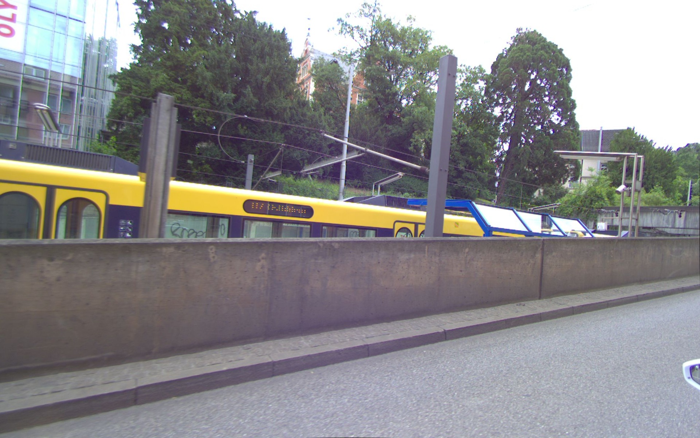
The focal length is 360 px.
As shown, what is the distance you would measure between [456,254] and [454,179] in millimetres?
39280

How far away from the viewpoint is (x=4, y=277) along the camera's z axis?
110 inches

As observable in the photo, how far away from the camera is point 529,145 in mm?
37067

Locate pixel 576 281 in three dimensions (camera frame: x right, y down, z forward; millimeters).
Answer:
(4480, 1152, 7179)

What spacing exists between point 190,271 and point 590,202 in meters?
27.7

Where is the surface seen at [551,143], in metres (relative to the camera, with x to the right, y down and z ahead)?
(19.72, -7.46, 35.53)

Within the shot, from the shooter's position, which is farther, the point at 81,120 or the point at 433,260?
the point at 81,120

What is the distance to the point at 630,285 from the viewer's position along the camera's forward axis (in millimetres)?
7873

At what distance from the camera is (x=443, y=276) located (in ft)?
17.3

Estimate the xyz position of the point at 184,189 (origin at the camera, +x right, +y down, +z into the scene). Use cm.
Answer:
(-296, -55, 633)

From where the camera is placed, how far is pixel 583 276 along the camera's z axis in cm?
732

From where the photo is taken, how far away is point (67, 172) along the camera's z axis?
218 inches

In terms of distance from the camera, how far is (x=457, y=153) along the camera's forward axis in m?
38.4

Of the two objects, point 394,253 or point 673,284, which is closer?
point 394,253

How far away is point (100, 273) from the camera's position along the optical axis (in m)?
3.13

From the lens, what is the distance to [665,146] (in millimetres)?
52784

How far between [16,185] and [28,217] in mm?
463

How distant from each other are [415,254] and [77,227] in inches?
206

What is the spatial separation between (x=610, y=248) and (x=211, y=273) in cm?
822

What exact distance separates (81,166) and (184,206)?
64.1 inches

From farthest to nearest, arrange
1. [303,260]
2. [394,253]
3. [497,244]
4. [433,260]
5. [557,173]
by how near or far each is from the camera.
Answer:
[557,173]
[497,244]
[433,260]
[394,253]
[303,260]

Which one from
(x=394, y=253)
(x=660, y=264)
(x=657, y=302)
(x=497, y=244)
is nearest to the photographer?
(x=394, y=253)

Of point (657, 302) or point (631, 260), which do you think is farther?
point (631, 260)
